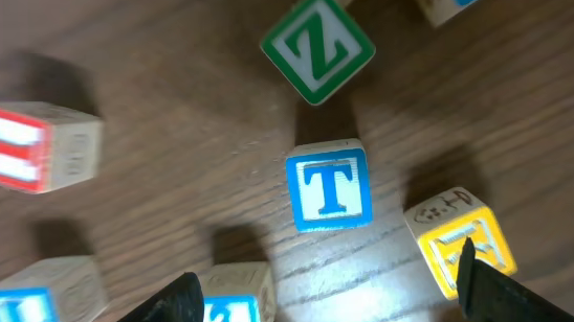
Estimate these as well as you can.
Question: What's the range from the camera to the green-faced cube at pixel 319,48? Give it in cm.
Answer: Looks like 11.7 cm.

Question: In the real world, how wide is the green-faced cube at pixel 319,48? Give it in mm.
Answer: My estimate is 30 mm.

